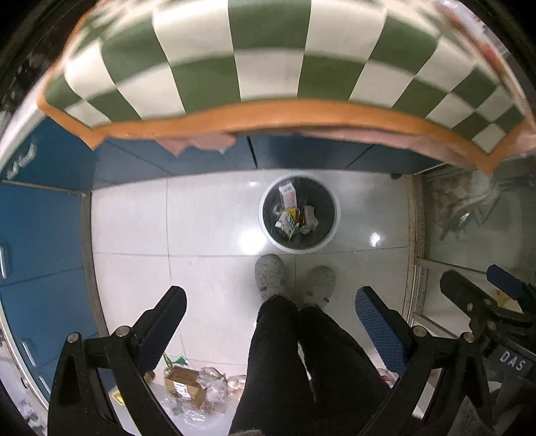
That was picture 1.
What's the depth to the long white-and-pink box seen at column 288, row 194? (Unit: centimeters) 66.1 centimeters
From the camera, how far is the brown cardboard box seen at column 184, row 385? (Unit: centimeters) 78.9 centimeters
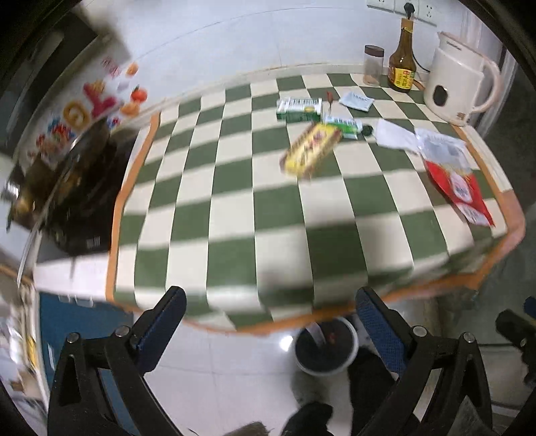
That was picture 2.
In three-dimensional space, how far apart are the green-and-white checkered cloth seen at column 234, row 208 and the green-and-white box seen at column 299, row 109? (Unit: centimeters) 26.1 centimeters
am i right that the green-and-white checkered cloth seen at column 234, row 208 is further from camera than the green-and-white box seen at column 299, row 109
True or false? False
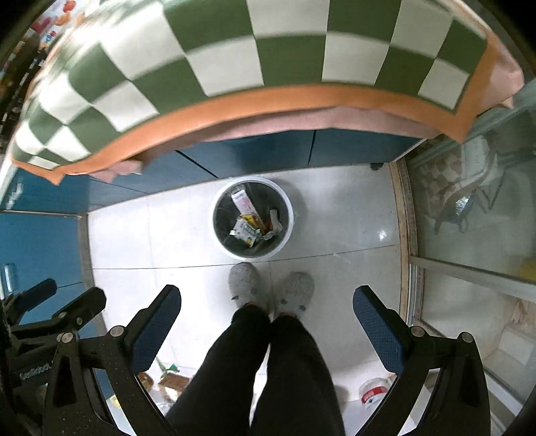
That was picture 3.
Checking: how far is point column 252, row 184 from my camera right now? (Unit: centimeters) 63.7 centimeters
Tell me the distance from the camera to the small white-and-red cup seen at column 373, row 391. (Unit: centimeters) 71.1 centimeters
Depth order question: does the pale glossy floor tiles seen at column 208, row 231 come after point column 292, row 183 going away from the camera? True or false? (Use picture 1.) True
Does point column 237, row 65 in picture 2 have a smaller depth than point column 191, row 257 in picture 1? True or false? True
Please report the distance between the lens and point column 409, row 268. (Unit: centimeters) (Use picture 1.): 87.1 centimeters
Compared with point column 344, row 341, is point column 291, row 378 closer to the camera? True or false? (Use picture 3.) True
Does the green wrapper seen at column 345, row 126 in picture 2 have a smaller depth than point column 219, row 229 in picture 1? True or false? True
